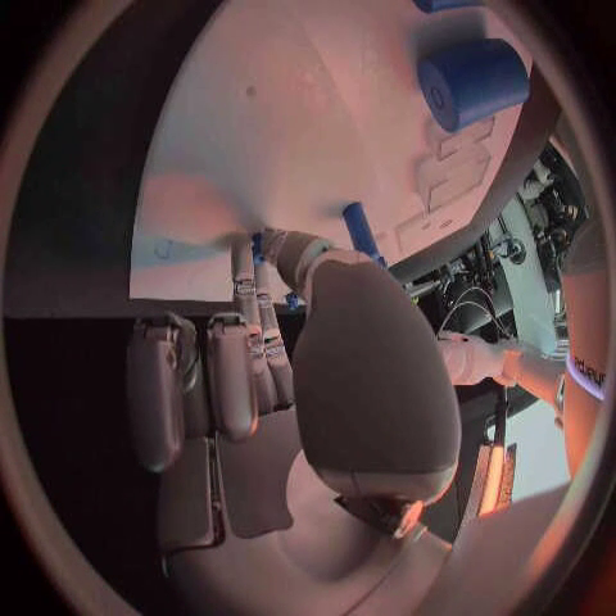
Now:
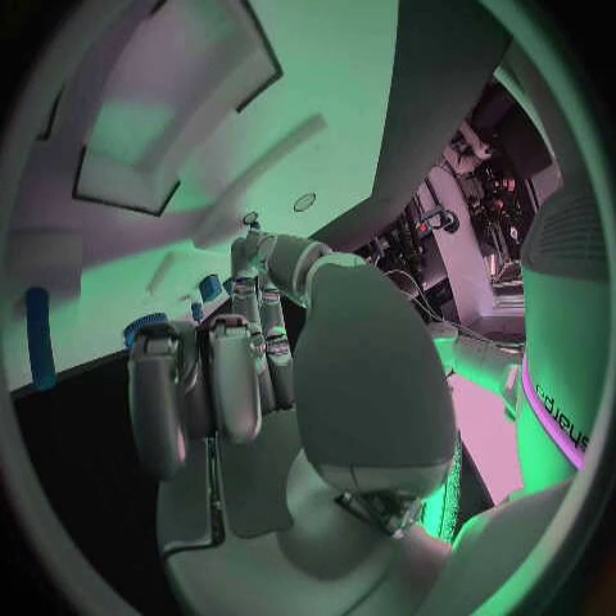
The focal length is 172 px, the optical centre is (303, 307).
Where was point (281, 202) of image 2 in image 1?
[437, 220]
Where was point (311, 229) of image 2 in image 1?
[433, 241]
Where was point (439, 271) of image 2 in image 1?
[507, 300]
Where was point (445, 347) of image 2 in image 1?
[513, 360]
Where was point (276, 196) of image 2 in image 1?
[438, 217]
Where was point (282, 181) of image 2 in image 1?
[444, 210]
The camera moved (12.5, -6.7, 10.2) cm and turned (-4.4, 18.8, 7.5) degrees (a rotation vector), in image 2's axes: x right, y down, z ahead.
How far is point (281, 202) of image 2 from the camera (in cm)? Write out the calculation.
Match in image 1: (437, 220)
Lens distortion: too large to triangulate
Depth by eye ≈ 13.1 cm
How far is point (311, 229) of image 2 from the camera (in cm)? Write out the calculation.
Match in image 1: (433, 241)
Lens distortion: too large to triangulate
Depth by eye ≈ 21.9 cm
